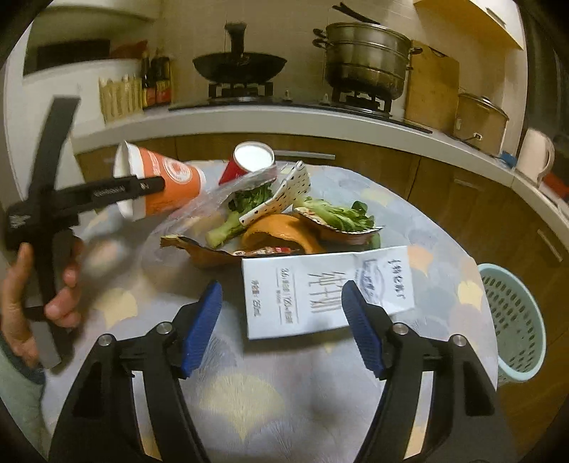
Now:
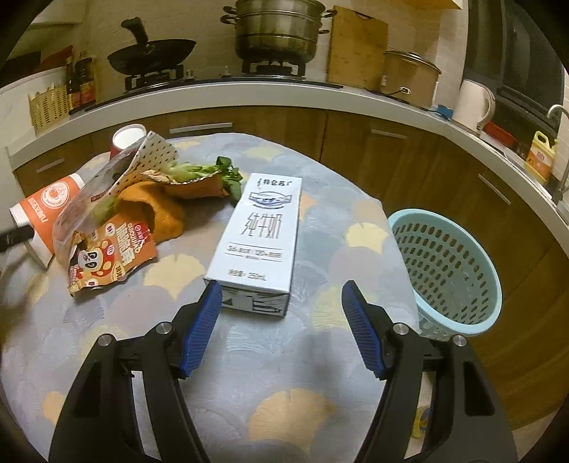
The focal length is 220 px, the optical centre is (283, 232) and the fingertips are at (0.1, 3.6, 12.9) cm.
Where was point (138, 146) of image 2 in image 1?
[276, 172]
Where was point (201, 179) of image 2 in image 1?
[364, 231]
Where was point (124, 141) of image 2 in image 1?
[248, 160]
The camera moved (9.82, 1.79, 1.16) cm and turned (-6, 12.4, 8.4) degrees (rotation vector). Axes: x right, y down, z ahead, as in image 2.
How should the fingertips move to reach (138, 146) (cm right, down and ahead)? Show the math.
Same point in image 1: (276, 172)
Lens distortion: too large to triangulate
Depth by eye ≈ 18.2 cm
Right of the camera ≈ -15.5 cm
Down from the camera ≈ -9.1 cm
Offset = (right, down, depth) − fingertips = (-15.5, -9.1, 18.2) − (0.1, 3.6, 12.9) = (-15.6, -12.7, 5.3) cm
Between the fingers? no
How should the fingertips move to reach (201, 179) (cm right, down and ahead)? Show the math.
Same point in image 1: (364, 231)
Lens distortion: too large to triangulate
Depth by eye ≈ 17.5 cm
Right of the camera ≈ -7.1 cm
Down from the camera ≈ -4.5 cm
Offset = (right, down, depth) − fingertips = (-7.1, -4.5, 17.5) − (0.1, 3.6, 12.9) = (-7.2, -8.1, 4.6) cm
Between the fingers? no
